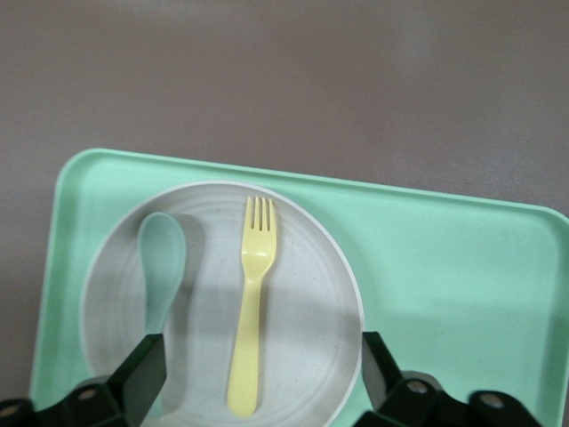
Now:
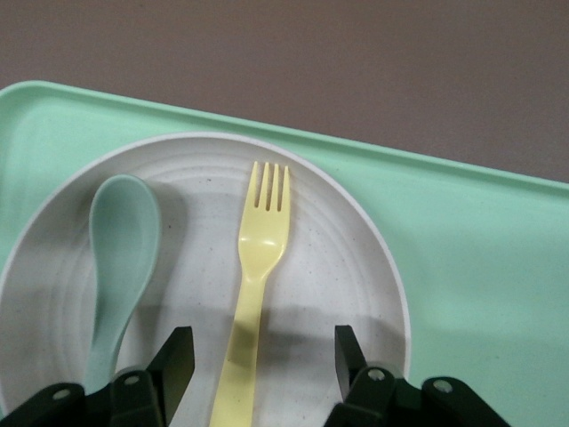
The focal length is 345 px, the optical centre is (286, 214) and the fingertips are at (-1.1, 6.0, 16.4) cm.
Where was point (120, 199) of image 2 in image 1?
[157, 230]
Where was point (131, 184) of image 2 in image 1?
[164, 219]
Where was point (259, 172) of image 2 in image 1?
[252, 203]
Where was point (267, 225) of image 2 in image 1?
[260, 241]
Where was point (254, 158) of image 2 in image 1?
[248, 194]
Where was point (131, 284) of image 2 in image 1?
[168, 286]
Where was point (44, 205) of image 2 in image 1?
[108, 235]
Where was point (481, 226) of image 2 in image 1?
[424, 233]
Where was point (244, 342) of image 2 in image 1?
[248, 327]
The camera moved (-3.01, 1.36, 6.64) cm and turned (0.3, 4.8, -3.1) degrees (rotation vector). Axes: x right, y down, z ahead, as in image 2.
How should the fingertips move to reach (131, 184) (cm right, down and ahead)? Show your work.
In image 1: (164, 219)
Lens distortion: small
Corrected for the turn = (164, 219) rotated by (-0.3, -4.8, 3.1) degrees = (130, 213)
Parallax in y = 213 - 184 = 29 px
Pixels from centre = 213 - 214 = -1 px
Depth = (focal length * move down - pixels from centre * move ahead) / parallax = (345 * 1.36 - (-1) * 6.64) / 29 = (469.2 - (-6.64)) / 29 = 475.84 / 29 = 16.4 cm
Right of the camera = (x - centre x) * depth / focal length = (131 - 286) * 16.4 / 345 = -7.4 cm
Down from the camera = (y - centre y) * depth / focal length = (184 - 214) * 16.4 / 345 = -1.4 cm
From the fingertips = (right, down, depth) - fingertips = (-7.4, -1.4, 16.4) - (-1.1, 6.0, 16.4) = (-6.3, -7.4, 0.0) cm
Between the fingers? no
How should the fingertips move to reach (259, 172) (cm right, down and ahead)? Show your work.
In image 1: (252, 203)
Lens distortion: small
Corrected for the turn = (252, 203) rotated by (-0.3, -4.8, 3.1) degrees = (223, 202)
Parallax in x = 223 - 259 = -36 px
Pixels from centre = 223 - 286 = -63 px
Depth = (focal length * move right - pixels from centre * move ahead) / parallax = (345 * (-3.01) - (-63) * 6.64) / (-36) = (-1038.45 - (-418.32)) / (-36) = -620.13 / (-36) = 17.2 cm
Right of the camera = (x - centre x) * depth / focal length = (259 - 286) * 17.2 / 345 = -1.3 cm
Down from the camera = (y - centre y) * depth / focal length = (172 - 214) * 17.2 / 345 = -2.1 cm
From the fingertips = (right, down, depth) - fingertips = (-1.3, -2.1, 17.2) - (-1.1, 6.0, 16.4) = (-0.2, -8.1, 0.8) cm
Between the fingers? no
